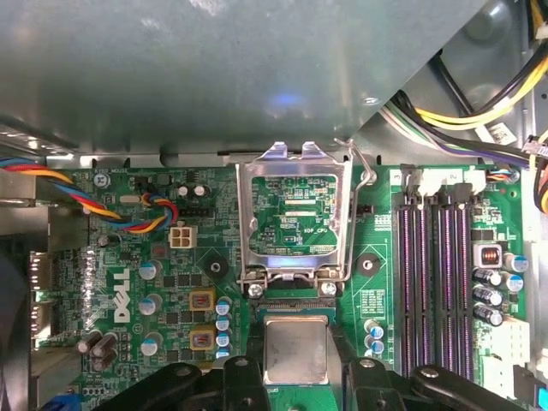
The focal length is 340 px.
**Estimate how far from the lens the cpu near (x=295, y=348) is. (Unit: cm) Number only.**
15.9

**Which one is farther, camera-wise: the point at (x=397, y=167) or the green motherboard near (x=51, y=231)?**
point at (x=397, y=167)

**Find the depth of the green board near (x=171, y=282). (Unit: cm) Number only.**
16.4

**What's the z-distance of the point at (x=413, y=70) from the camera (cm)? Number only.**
8.0

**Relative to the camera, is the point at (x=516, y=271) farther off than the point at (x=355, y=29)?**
yes

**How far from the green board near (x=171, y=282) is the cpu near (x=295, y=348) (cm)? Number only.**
6.7

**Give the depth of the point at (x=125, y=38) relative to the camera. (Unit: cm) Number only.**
6.4

